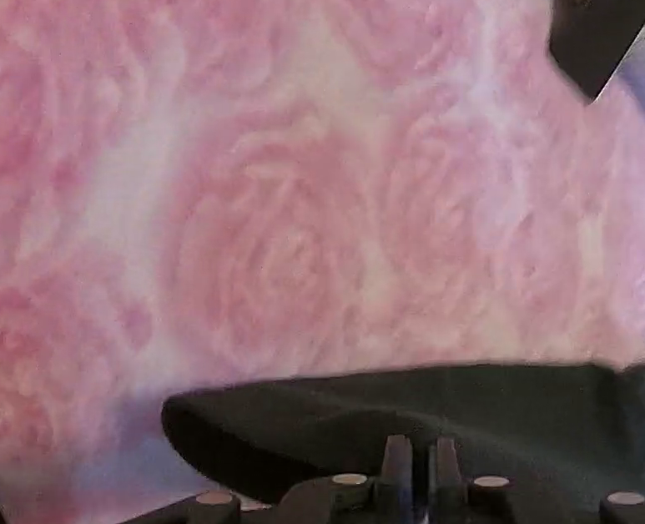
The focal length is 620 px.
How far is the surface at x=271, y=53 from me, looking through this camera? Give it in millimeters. 293 mm
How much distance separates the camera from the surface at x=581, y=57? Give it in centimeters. 46.6 cm
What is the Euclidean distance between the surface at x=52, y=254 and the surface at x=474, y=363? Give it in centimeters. 24.8 cm
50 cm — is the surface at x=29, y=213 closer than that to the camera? yes
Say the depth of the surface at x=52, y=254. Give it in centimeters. 21.8 cm
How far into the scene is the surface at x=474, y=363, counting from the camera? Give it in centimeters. 36.3 cm
